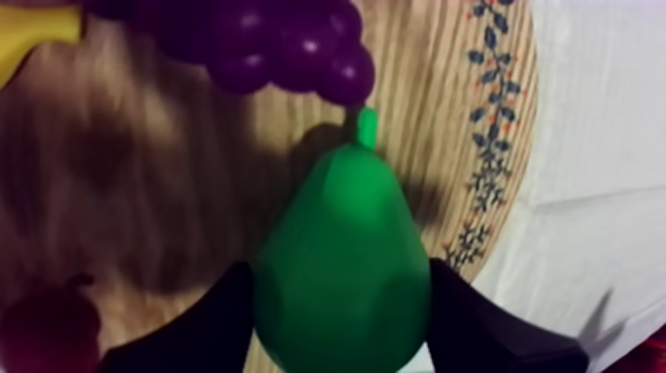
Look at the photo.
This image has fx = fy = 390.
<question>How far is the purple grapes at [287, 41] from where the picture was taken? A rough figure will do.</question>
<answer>about 9 cm</answer>
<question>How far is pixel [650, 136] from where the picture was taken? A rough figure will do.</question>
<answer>about 22 cm</answer>
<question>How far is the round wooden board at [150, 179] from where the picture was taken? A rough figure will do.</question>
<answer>about 13 cm</answer>
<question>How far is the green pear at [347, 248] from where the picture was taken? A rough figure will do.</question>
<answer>about 11 cm</answer>
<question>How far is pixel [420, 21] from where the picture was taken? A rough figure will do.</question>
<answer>about 13 cm</answer>
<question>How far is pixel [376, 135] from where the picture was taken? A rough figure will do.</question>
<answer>about 15 cm</answer>
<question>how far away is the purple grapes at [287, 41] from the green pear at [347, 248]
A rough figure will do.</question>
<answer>about 6 cm</answer>
